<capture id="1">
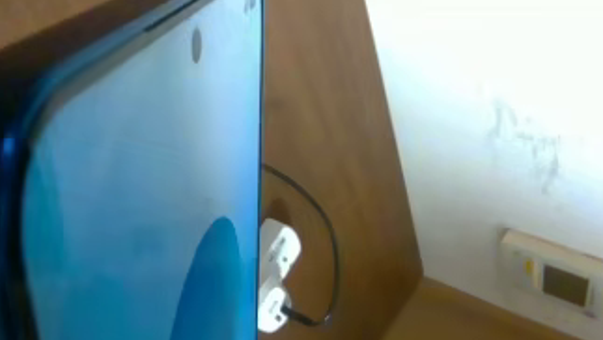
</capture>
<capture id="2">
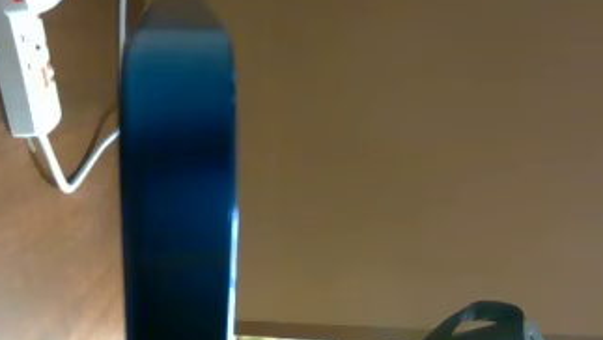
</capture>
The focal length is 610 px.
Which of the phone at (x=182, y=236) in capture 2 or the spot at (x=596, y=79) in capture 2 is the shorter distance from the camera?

the phone at (x=182, y=236) in capture 2

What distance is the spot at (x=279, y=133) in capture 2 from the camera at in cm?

93.6cm

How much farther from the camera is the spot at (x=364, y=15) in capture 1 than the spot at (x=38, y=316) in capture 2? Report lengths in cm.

15.9cm

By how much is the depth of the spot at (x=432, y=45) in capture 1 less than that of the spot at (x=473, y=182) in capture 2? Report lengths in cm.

27.2cm

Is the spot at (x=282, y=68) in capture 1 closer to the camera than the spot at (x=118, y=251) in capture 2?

yep

